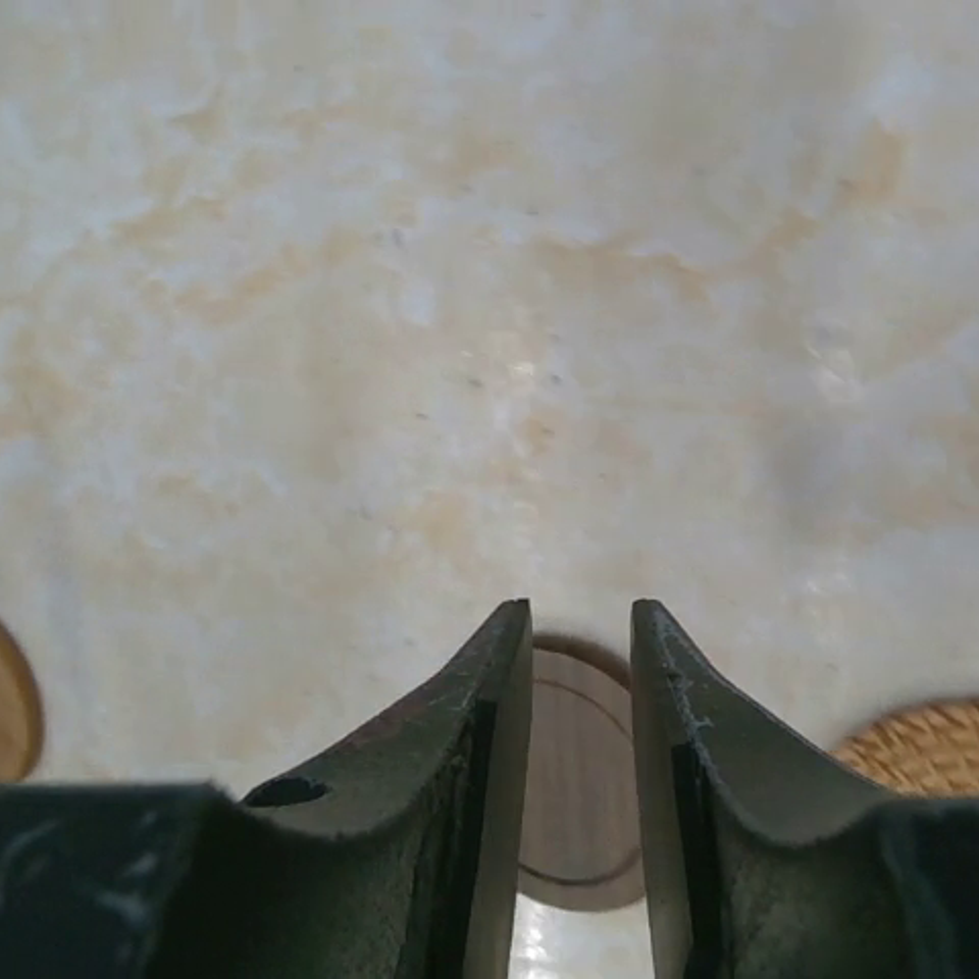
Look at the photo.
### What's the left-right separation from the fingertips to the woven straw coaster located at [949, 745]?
Right: 3.6 inches.

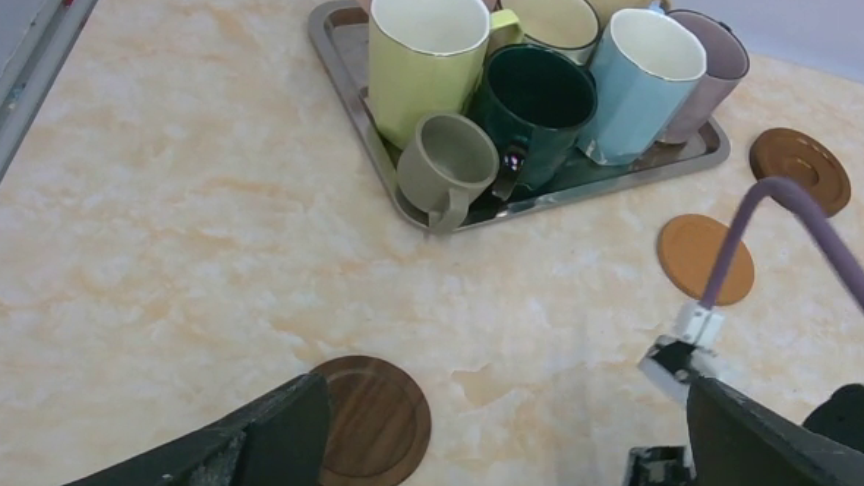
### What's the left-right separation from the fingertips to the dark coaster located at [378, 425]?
Left: 3.1 inches.

